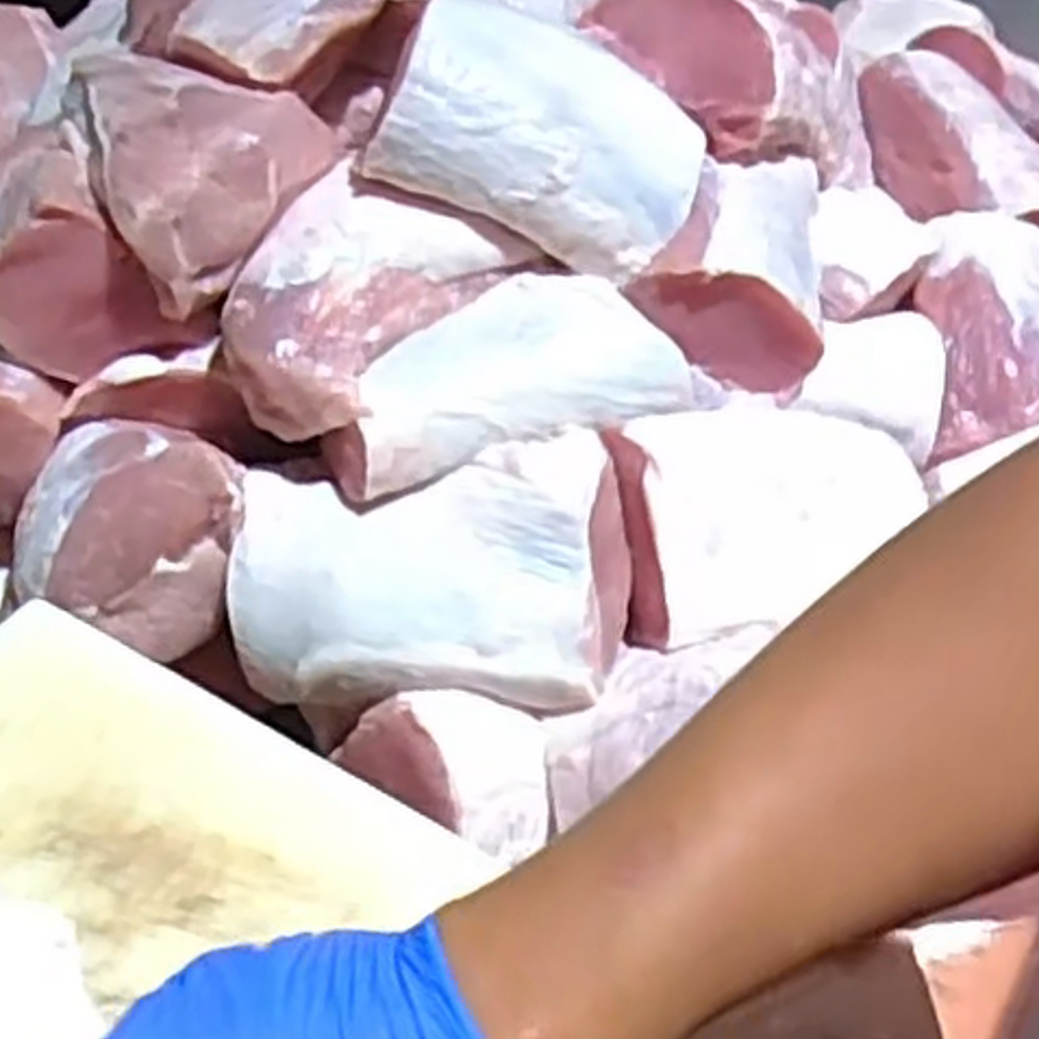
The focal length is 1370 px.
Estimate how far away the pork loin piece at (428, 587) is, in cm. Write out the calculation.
Endpoints: (227, 569), (629, 569)
True span ≈ 19.2 cm
Span in the image = 629 - 227 = 402 px
Depth = focal length · true span / span in the image = 1370 · 19.2 / 402 = 65.4 cm
